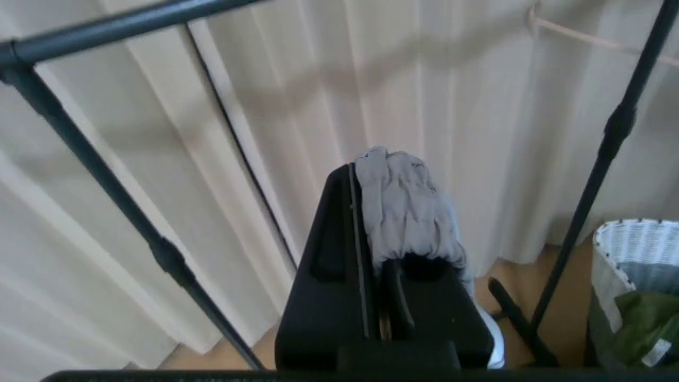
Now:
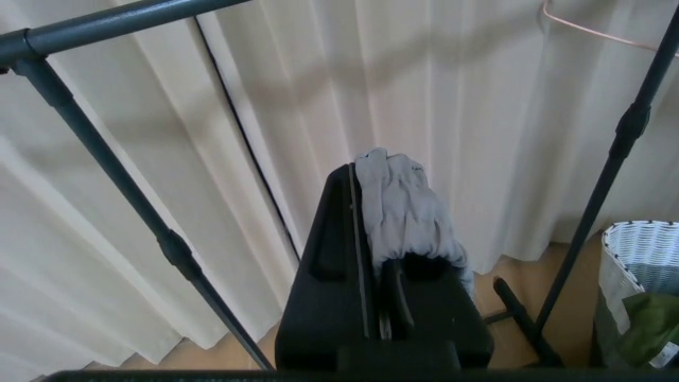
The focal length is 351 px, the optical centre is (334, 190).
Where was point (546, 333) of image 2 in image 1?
[541, 333]
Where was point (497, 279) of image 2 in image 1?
[491, 281]
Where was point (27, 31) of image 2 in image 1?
[14, 40]
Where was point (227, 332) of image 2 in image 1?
[222, 337]
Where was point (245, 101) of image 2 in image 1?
[237, 107]
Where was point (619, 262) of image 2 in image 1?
[610, 261]
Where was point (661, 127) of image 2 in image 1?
[649, 127]
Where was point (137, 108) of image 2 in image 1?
[129, 115]
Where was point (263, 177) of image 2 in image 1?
[257, 182]
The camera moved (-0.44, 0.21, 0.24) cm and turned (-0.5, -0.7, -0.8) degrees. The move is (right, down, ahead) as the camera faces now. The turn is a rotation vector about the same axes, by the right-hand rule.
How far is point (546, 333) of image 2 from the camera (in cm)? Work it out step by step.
Match in image 1: (541, 333)
Lens distortion: small
Without the rotation = (541, 333) rotated by (0.5, 0.7, 0.8) degrees = (544, 333)
Shift in x = 544 - 546 = -2 px, too small to triangulate
Depth by eye: about 107.0 cm
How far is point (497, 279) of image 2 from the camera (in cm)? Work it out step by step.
Match in image 1: (491, 281)
Lens distortion: small
Without the rotation = (491, 281) rotated by (0.5, 0.7, 0.8) degrees = (495, 280)
Shift in x = 495 - 497 = -2 px, too small to triangulate
Depth by eye: about 120.8 cm
